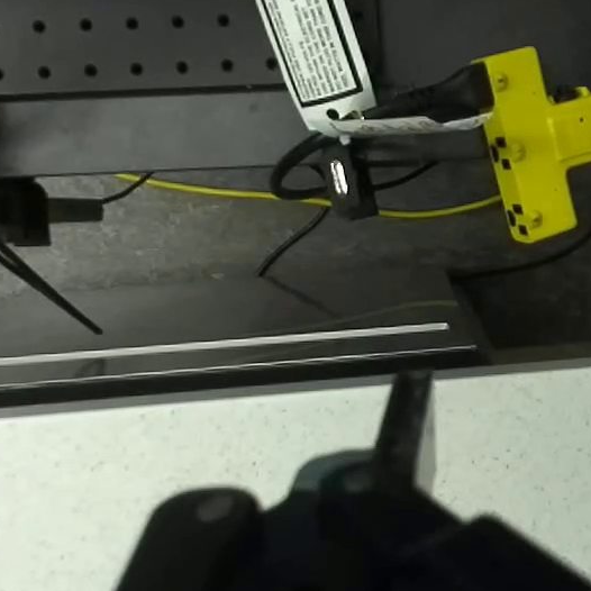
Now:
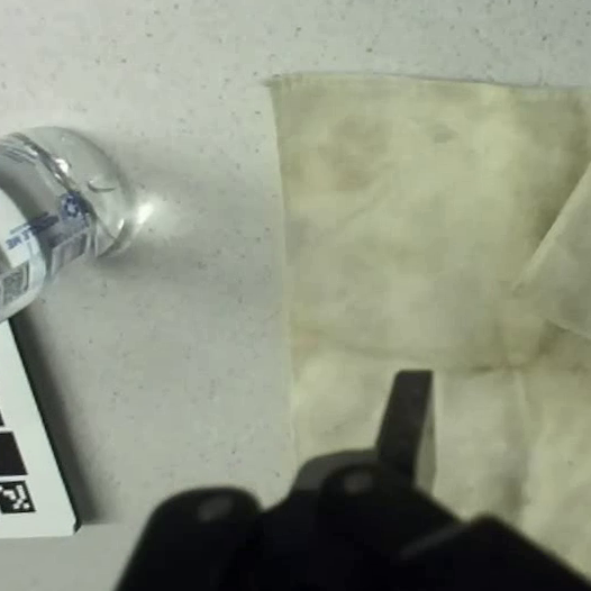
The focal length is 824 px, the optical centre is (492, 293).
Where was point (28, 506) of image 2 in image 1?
out of view
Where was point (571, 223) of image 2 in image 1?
out of view
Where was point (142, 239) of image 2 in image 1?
out of view
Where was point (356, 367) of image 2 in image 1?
out of view
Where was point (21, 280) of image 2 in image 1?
out of view
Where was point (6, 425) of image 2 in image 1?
out of view
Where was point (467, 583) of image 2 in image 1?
on the gripper
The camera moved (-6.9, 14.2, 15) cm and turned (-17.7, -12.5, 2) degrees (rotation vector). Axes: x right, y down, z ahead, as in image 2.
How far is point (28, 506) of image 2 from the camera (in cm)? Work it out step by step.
Match in image 1: out of view, so can't triangulate
Depth by eye ≈ 50.6 cm
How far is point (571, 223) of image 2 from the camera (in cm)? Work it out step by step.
Match in image 1: out of view, so can't triangulate
Depth by eye ≈ 40.6 cm
